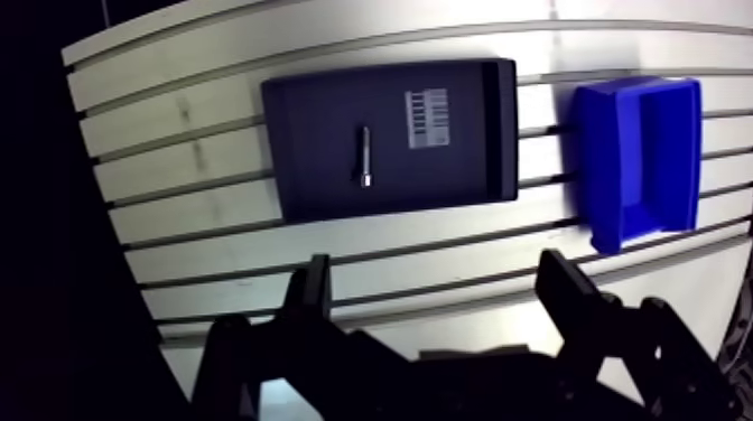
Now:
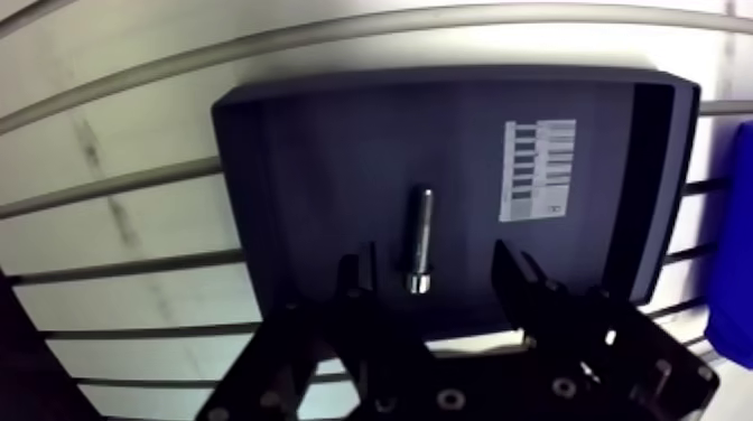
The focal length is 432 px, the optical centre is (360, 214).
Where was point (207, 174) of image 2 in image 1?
[251, 126]
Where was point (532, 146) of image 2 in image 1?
[422, 104]
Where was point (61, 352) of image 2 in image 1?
[134, 261]
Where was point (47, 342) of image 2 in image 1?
[125, 254]
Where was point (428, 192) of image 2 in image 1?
[366, 128]
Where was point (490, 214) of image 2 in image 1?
[403, 143]
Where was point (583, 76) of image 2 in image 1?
[437, 62]
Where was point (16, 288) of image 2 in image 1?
[110, 211]
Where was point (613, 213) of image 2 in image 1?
[483, 143]
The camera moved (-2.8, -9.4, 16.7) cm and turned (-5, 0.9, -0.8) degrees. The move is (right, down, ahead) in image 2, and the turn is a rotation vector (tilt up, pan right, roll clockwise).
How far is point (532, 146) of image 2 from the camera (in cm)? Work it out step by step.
Same point in image 1: (422, 104)
Lens distortion: too large to triangulate
Depth ≈ 18.2 cm
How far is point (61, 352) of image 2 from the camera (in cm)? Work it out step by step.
Same point in image 1: (134, 261)
Lens distortion: too large to triangulate
Depth ≈ 25.4 cm
